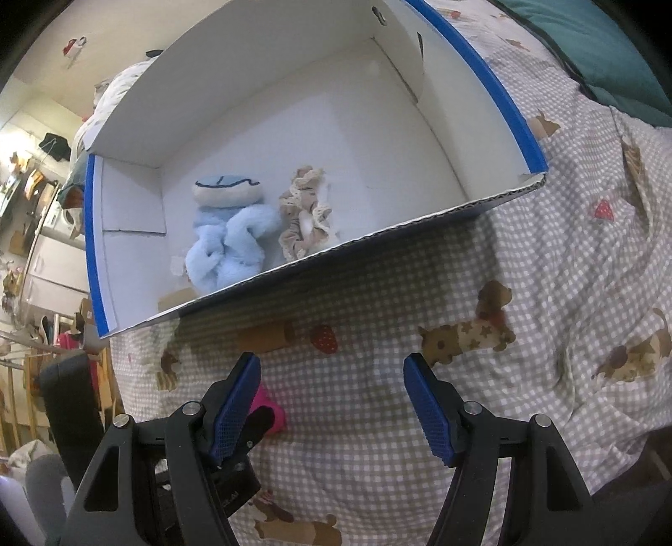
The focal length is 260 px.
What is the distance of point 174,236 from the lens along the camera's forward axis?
0.273 meters

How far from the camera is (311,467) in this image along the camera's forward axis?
154mm

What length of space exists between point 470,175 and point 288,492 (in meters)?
0.266

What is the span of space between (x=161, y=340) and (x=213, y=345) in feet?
0.327

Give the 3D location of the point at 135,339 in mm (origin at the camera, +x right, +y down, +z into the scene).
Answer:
(-300, 73, 300)

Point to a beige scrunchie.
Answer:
(307, 219)

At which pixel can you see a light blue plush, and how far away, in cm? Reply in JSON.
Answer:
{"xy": [229, 244], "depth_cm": 18.0}

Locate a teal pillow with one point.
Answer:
(588,46)

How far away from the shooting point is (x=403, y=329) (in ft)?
0.570

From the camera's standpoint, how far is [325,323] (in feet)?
0.647

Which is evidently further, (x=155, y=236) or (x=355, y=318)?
(x=155, y=236)

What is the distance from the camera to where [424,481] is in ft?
0.391

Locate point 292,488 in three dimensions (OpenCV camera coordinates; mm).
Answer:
(-31, 147, 151)

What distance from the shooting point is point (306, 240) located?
7.28 inches

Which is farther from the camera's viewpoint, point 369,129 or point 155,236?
point 155,236

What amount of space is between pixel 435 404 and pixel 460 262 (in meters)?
0.123

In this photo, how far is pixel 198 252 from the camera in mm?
174

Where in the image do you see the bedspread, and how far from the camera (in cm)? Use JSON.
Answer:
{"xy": [546, 294], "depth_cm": 12.8}

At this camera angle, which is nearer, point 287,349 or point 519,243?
point 519,243

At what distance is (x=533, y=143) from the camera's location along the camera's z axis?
0.207 feet

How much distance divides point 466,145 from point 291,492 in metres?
0.270

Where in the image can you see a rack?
(35, 345)
